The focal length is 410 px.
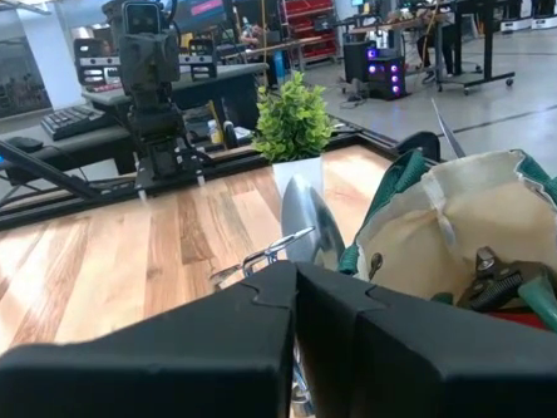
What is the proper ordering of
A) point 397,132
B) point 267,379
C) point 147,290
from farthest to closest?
point 397,132 → point 147,290 → point 267,379

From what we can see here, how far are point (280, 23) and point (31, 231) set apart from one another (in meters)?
5.098

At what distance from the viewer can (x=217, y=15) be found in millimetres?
935

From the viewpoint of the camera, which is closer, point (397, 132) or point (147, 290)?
point (147, 290)

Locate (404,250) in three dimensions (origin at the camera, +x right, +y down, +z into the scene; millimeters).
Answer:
(78, 26, 257)

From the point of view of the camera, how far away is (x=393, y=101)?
186.55 inches

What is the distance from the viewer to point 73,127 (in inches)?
40.64

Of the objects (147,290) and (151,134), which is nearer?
(147,290)

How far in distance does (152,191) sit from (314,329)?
676 mm

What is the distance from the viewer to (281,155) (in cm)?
54.2

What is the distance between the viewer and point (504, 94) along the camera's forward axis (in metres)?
4.234

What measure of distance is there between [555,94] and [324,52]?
9.158ft

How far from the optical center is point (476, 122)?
360.2 cm

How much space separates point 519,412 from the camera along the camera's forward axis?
39 mm

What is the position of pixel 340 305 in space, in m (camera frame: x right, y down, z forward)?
(0.010, 0.016, 0.068)

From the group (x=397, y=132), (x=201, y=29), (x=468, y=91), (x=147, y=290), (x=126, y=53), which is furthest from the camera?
(x=468, y=91)

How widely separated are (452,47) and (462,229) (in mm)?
5353

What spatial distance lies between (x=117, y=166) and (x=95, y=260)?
0.567 metres

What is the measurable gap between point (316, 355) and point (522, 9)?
21.868ft

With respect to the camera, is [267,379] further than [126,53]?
No

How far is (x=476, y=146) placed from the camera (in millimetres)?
3123

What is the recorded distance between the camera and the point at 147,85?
21.12 inches

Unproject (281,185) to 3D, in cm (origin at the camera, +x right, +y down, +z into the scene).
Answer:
(0.3, -3.3, 56.1)
